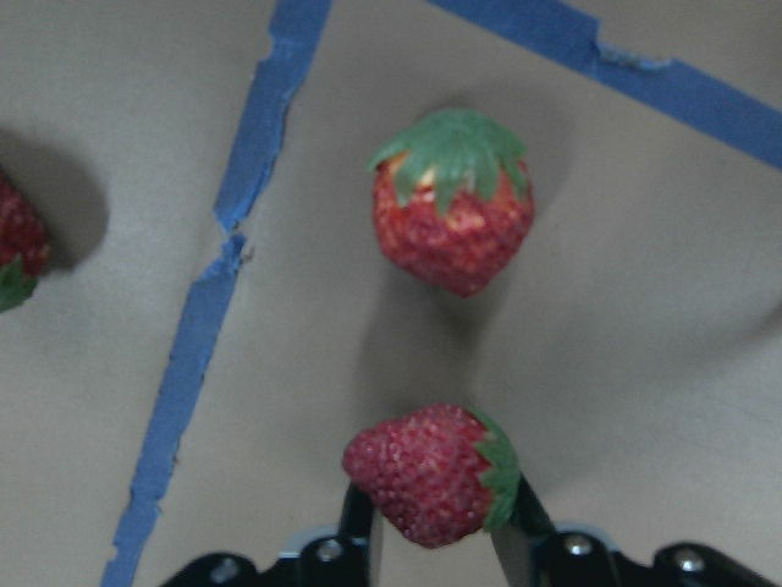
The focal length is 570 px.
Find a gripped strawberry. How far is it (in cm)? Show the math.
Position in the image: (430, 475)
Endpoints: (371, 498), (514, 450)
Apparent size = √((514 − 371)² + (498 − 450)²) = 151 px
Actual size ≈ 3.4 cm
Distance from the camera = focal length × actual size / apparent size = 570 × 3.4 / 151 = 12.8 cm
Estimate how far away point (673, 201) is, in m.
0.12
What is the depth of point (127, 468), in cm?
15.4
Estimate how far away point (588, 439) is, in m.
0.15
